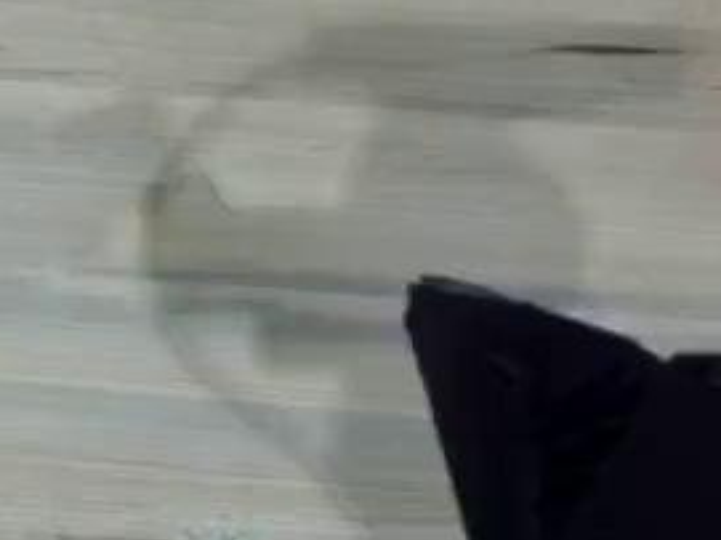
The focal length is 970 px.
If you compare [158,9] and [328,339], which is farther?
[328,339]

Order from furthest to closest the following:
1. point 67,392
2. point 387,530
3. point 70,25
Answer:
1. point 387,530
2. point 67,392
3. point 70,25

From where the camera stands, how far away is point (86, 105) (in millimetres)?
439

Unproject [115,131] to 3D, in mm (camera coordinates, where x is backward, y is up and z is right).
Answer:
(-443, 65, -114)

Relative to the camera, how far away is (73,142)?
17.35 inches

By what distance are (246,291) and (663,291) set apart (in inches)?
7.69

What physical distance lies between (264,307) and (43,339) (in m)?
0.108

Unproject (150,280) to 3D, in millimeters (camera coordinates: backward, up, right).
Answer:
(-457, -5, -100)

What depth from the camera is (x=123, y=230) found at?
45.1 cm

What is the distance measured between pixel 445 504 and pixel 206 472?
118 millimetres

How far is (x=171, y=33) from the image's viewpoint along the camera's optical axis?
0.439 metres

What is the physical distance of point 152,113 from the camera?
444mm

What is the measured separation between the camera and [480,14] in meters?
0.456

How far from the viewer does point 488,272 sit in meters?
0.478

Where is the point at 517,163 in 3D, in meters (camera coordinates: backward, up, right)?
(-0.470, 0.050, 0.070)

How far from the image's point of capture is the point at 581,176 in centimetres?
47.5

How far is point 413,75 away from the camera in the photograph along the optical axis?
45.7 cm

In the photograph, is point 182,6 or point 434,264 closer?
point 182,6

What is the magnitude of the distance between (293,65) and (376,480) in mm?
205

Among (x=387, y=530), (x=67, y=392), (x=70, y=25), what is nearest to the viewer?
(x=70, y=25)

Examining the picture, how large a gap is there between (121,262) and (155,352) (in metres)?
0.047

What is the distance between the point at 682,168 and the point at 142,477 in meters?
0.294

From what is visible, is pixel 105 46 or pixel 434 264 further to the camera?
pixel 434 264
